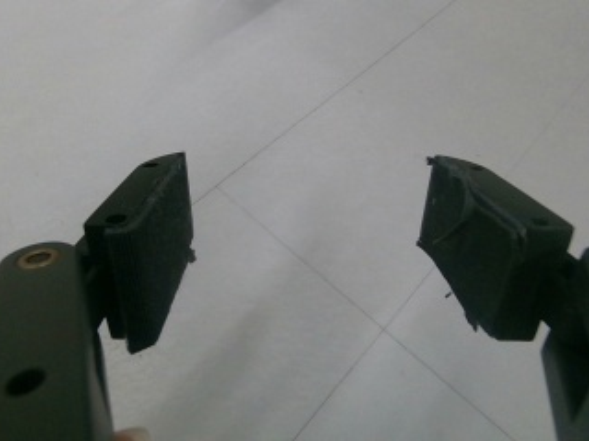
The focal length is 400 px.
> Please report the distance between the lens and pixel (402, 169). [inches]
7.4 inches
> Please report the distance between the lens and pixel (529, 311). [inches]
3.3 inches
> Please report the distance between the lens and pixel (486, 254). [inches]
3.4 inches
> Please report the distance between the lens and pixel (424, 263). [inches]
6.4 inches
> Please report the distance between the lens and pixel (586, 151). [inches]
7.8 inches
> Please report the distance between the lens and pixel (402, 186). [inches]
7.2 inches
